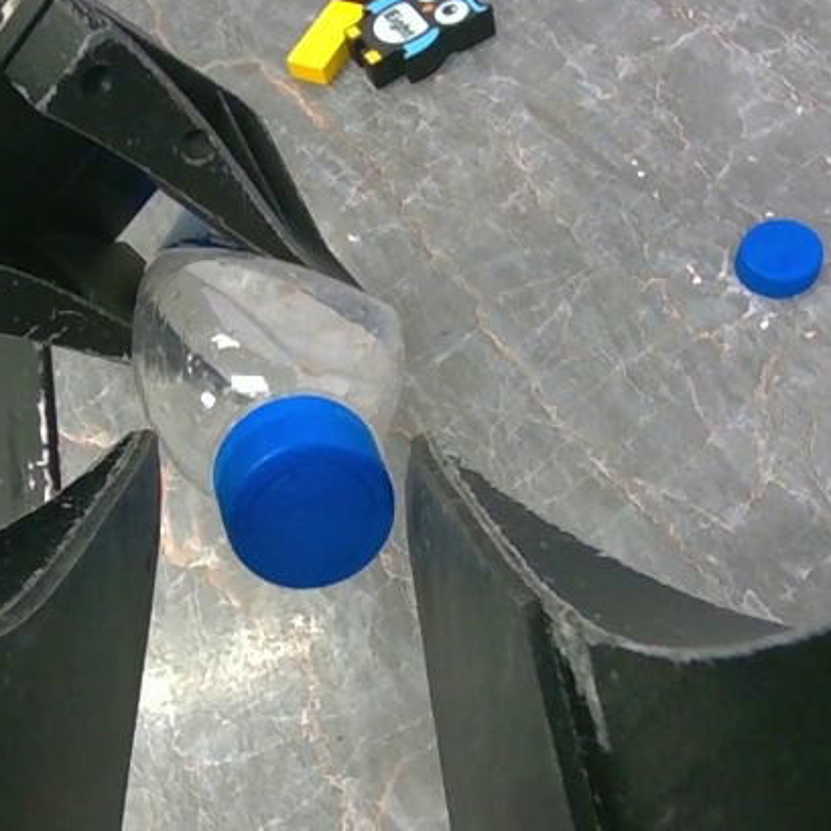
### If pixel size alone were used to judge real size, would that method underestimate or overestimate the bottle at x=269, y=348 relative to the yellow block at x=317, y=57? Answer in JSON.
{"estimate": "overestimate"}

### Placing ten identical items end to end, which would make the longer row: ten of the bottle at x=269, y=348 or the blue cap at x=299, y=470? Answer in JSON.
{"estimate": "the bottle"}

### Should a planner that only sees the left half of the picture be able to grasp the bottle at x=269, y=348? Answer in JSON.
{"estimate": "yes"}

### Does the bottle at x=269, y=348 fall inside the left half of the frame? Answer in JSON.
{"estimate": "yes"}

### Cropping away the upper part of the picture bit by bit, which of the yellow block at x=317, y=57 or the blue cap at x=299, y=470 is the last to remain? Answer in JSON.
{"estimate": "the blue cap"}

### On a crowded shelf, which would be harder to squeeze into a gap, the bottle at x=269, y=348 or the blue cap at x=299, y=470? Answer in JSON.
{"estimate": "the bottle"}

